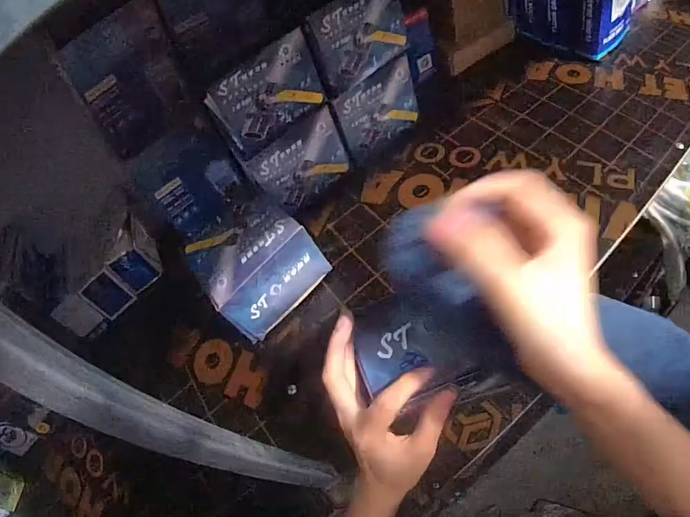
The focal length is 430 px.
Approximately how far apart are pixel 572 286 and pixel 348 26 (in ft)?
1.23

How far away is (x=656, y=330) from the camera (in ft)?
0.73

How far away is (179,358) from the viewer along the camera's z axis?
0.51 metres

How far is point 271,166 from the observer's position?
491 millimetres

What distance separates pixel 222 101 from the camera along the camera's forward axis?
1.361ft

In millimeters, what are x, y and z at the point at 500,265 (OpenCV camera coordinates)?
(72, 4, 190)

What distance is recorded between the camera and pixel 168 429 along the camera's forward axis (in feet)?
0.60

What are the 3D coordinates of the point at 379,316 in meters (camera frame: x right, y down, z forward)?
(0.020, 0.035, 0.258)

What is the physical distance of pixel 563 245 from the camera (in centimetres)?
19.0

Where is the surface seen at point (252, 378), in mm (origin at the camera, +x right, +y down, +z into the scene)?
(-106, 133, 455)

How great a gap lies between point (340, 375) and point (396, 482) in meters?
0.10

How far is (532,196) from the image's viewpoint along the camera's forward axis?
19.6 centimetres

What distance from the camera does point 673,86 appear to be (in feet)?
1.53

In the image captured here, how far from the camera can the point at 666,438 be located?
0.18 metres
